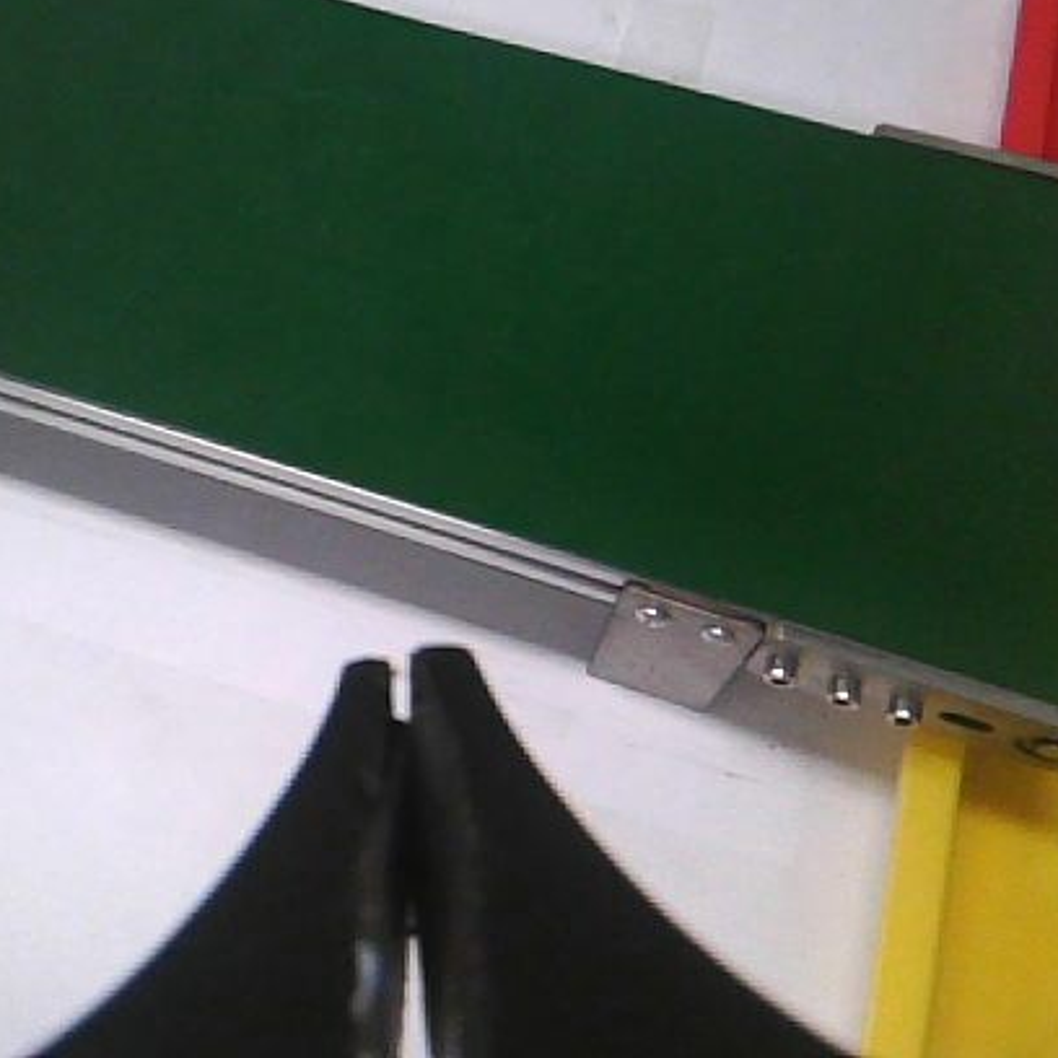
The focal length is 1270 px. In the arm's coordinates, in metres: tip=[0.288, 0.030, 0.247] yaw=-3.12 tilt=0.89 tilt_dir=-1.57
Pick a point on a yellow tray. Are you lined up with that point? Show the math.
Yellow tray: at (994, 965)
Spot straight below the gripper: (409, 983)
Gap right in the image ≈ 0.147 m
Gap up in the image ≈ 0.010 m
Image right, in the arm's axes = (cos(yaw), sin(yaw)) = (cos(-3.12), sin(-3.12)) = (-1.000, -0.022)
Image up, in the arm's axes = (-sin(yaw), cos(yaw)) = (0.022, -1.000)
Move = gap right * image right + gap up * image up = 0.147 * (-1.000, -0.022) + 0.010 * (0.022, -1.000) = (-0.147, -0.013) m
Target = tip + move = (0.288, 0.030) + (-0.147, -0.013) = (0.141, 0.017) m
Distance to move = sqrt((-0.147)^2 + (-0.013)^2) = 0.148 m
Lined up (within 0.02 m)? 0.148 >= 0.02, so no
